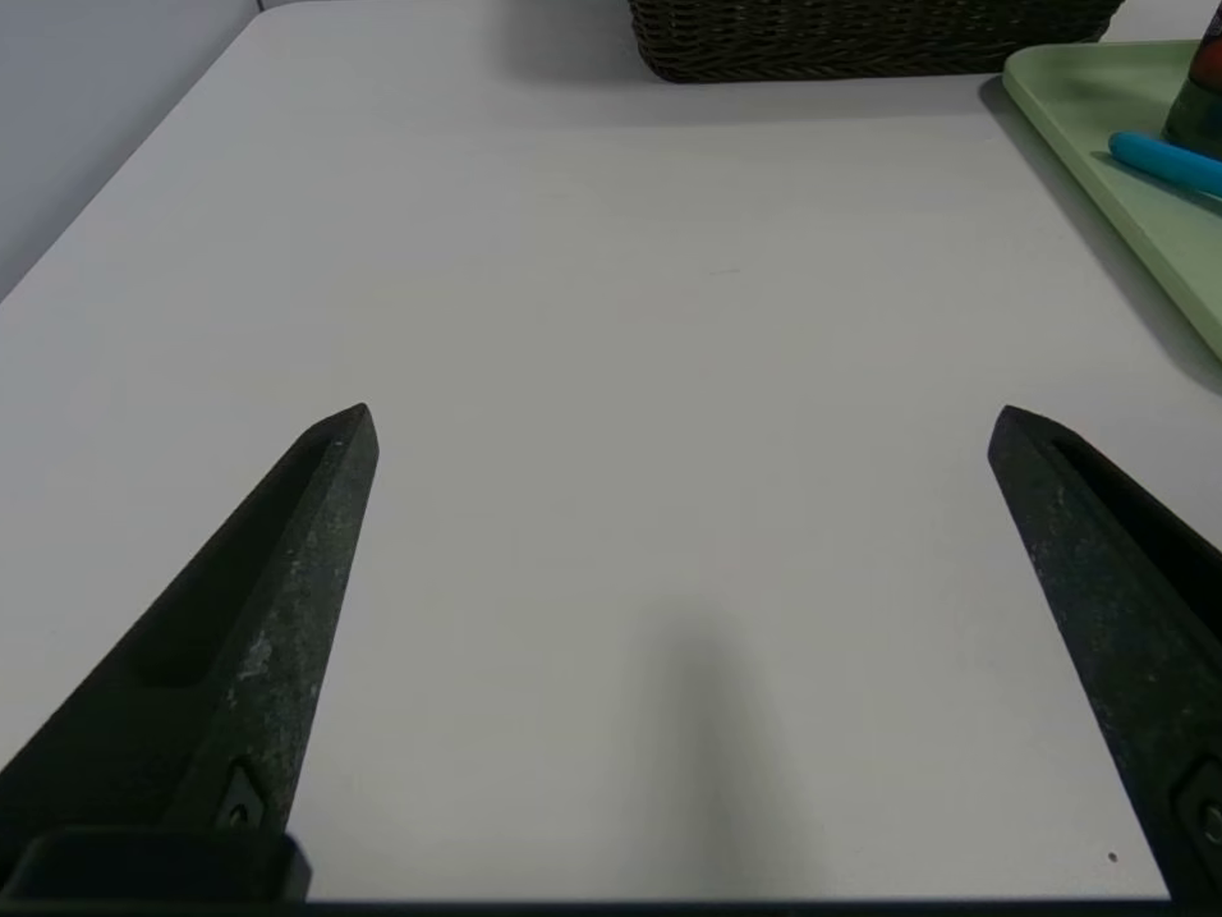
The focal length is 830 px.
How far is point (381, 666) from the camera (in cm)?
20.2
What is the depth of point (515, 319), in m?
0.296
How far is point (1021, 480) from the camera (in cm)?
11.4
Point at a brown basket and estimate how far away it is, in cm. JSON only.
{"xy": [716, 39], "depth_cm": 40.5}
